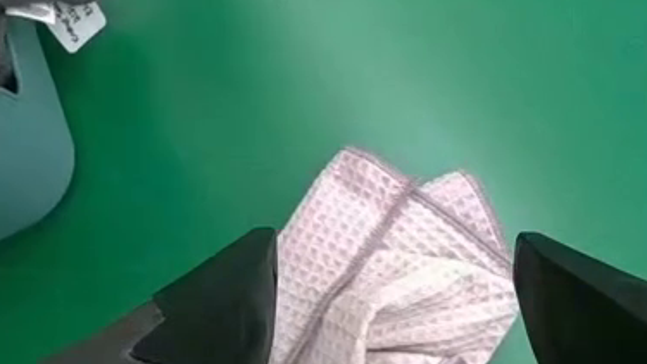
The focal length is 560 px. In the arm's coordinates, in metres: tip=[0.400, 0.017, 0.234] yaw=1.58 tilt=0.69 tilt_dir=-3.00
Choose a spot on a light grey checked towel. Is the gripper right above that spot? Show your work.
Light grey checked towel: pixel (395, 314)
Going straight down, the gripper lands at: (406, 312)
Error right in the picture ≈ -0.006 m
Error up in the picture ≈ -0.002 m
Picture right, in the arm's axes = (cos(yaw), sin(yaw)) = (cos(1.58), sin(1.58)) = (-0.009, 1.000)
Picture up, in the arm's axes = (-sin(yaw), cos(yaw)) = (-1.000, -0.009)
Move = error right × picture right + error up × picture up = -0.006 × (-0.009, 1.000) + (-0.002) × (-1.000, -0.009) = (0.002, -0.006) m
Target = tip + move = (0.400, 0.017) + (0.002, -0.006) = (0.402, 0.011) m
Length of the move = √(0.002² + (-0.006)²) = 0.006 m
Lined up (within 0.02 m)? 0.006 < 0.02, so yes
